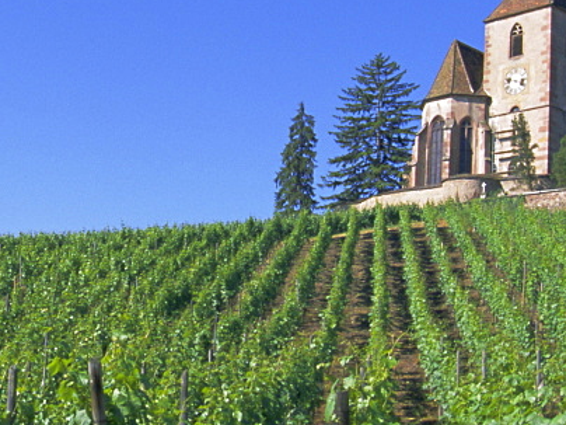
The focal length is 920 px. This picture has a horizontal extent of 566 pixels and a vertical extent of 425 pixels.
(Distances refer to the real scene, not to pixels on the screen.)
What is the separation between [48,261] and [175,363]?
17562 mm

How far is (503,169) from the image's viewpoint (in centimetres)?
5587

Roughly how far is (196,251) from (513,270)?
10.5 metres

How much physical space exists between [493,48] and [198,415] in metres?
53.1

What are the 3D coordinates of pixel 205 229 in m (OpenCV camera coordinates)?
(-2.99, 0.66, 35.35)

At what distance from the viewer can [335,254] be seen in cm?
3439

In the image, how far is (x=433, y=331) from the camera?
17.0 metres

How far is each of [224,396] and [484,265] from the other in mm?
19567

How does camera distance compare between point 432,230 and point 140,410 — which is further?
point 432,230

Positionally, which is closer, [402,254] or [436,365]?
[436,365]

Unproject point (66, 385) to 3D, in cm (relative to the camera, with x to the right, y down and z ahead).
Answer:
(-138, 110, 577)

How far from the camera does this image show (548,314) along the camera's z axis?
21.1 m

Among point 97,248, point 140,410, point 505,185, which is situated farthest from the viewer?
point 505,185

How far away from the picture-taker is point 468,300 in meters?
24.1

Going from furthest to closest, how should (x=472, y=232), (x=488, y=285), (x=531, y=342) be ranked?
(x=472, y=232)
(x=488, y=285)
(x=531, y=342)

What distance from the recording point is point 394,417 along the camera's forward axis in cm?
1038

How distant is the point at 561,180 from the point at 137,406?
46.5 meters

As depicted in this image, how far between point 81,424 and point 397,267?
88.8ft

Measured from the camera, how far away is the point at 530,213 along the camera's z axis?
126ft

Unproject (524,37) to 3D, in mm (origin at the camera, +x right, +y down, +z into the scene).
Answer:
(14706, -10617, 57557)

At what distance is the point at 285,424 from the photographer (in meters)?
11.6

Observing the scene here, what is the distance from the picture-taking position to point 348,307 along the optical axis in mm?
26057

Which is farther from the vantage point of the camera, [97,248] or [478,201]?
[478,201]
